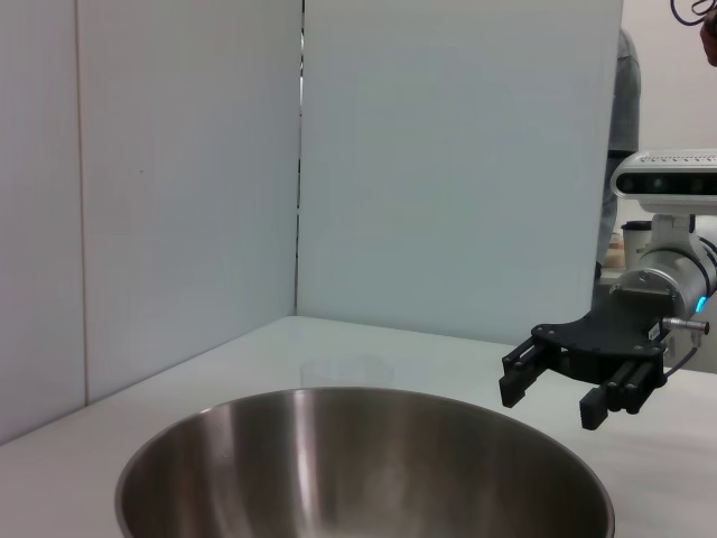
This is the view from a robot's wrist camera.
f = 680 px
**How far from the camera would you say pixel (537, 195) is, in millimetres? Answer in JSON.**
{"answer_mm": 818}

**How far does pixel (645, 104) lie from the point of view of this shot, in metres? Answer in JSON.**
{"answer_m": 2.057}

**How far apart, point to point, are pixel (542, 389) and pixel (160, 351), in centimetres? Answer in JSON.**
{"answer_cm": 39.2}

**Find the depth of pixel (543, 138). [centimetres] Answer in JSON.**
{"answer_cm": 80.4}

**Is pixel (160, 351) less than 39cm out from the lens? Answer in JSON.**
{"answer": false}

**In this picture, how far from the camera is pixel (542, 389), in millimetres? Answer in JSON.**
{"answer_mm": 696}

